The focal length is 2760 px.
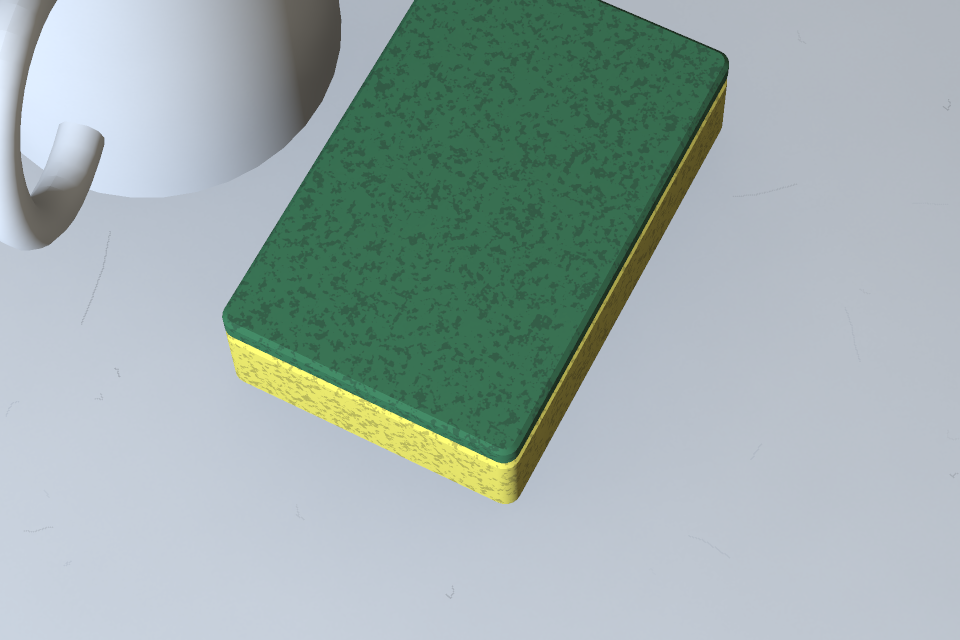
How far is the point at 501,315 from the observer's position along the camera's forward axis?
1.772 feet

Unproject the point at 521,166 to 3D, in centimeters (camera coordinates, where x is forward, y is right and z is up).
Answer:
(55.4, 0.8, 3.1)

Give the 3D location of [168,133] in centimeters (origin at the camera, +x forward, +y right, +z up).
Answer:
(56.2, -6.3, 3.8)

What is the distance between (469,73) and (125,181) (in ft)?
0.252

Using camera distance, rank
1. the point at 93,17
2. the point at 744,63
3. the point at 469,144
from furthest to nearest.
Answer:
the point at 744,63, the point at 469,144, the point at 93,17

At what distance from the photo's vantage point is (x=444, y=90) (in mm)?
562

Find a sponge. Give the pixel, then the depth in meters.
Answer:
[478,229], 0.548 meters

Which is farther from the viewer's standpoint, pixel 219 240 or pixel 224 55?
pixel 219 240

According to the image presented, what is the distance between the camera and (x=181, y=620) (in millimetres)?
545

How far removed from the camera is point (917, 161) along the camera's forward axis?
58.5 cm

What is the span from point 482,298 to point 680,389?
49mm

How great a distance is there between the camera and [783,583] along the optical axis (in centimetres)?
54.5

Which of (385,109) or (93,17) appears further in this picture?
(385,109)

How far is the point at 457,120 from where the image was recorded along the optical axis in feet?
1.834

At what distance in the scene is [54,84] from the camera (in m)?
0.547

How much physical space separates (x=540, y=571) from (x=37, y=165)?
0.141 m

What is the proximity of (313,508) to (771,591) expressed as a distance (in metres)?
0.093

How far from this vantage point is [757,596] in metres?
0.544
